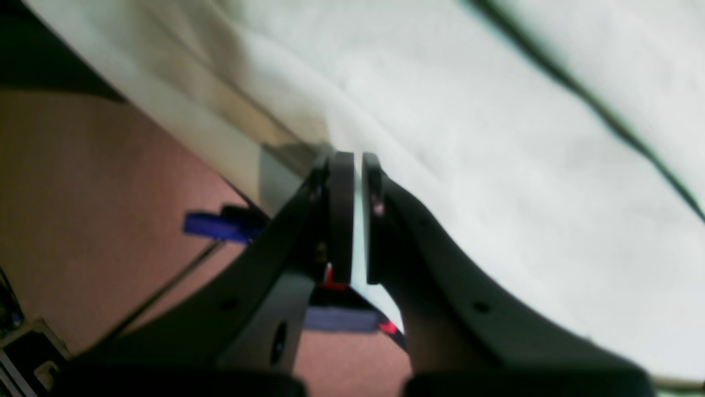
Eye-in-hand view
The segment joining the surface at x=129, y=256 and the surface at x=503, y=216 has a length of 1253 millimetres.
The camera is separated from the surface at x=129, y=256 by 1046 millimetres.
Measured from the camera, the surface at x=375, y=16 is 139 millimetres away.
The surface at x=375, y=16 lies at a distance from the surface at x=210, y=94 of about 95 millimetres.
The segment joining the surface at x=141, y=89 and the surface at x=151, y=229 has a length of 1022 millimetres.
